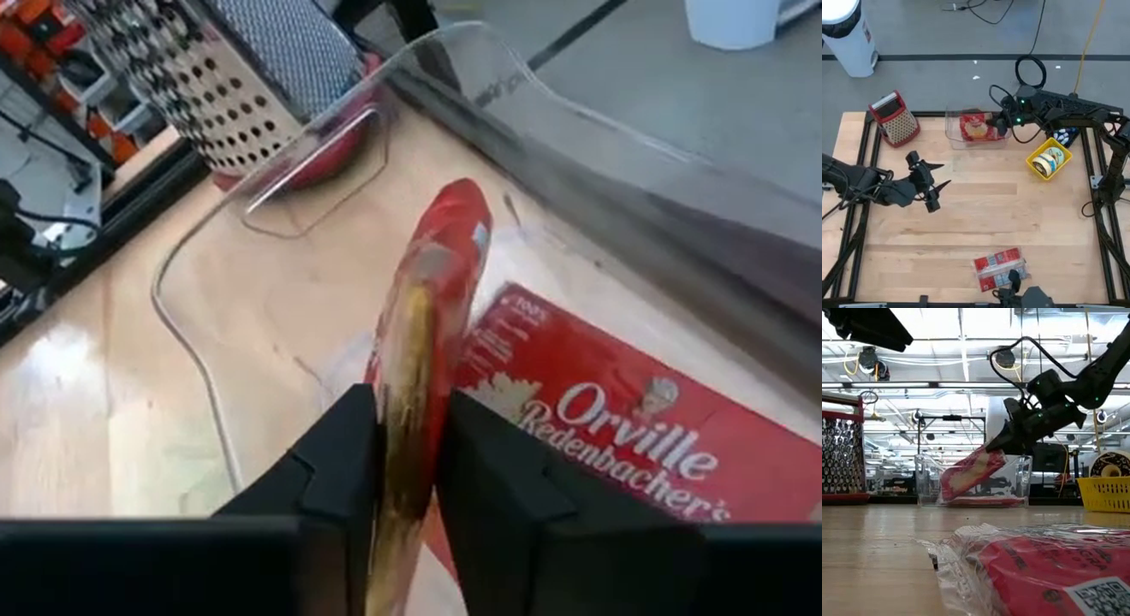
Operator: How much space is there between your fingertips and the popcorn bag at 417,326, in cm? Return JSON.
Robot: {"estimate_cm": 2.7}
